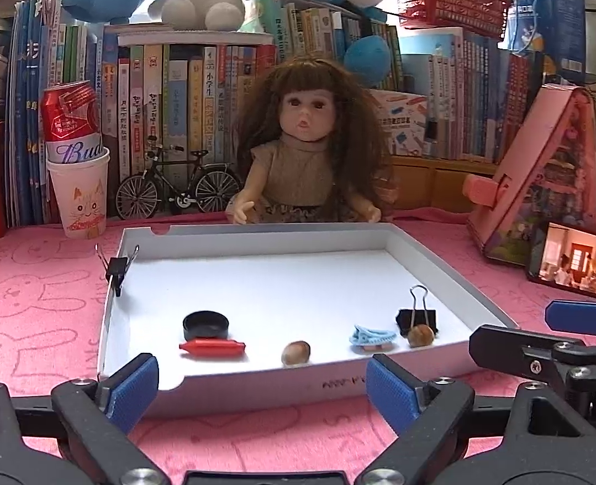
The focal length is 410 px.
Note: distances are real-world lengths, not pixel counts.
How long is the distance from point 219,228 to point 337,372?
229 mm

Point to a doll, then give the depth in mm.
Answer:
(309, 155), 480 mm

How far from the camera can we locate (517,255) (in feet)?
1.573

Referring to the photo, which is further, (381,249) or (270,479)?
(381,249)

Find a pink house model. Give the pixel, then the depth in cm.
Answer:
(538,177), 44.2 cm

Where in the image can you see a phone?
(580, 265)

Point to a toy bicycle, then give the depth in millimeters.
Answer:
(179, 184), 532 millimeters

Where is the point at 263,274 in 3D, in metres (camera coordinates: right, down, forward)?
(-0.033, 0.030, 0.394)

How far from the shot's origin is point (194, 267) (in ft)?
1.288

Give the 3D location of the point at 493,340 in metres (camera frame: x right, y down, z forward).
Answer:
(0.085, 0.041, 0.161)

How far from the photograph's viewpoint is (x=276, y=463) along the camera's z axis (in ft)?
0.640

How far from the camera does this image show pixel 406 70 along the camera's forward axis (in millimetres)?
620

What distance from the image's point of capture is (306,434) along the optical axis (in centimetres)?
21.7

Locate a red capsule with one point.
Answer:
(212, 348)

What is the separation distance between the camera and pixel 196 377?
0.205 m

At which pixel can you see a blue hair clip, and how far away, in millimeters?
(372,337), 298 millimeters

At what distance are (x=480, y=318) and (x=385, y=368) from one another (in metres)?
0.242

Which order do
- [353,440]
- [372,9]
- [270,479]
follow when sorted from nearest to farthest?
1. [270,479]
2. [353,440]
3. [372,9]

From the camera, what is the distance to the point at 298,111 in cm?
45.1

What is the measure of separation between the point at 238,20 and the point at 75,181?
0.303 meters

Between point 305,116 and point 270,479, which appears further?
point 305,116

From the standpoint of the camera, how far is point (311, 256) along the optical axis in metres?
0.441

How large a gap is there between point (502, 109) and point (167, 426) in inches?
29.58
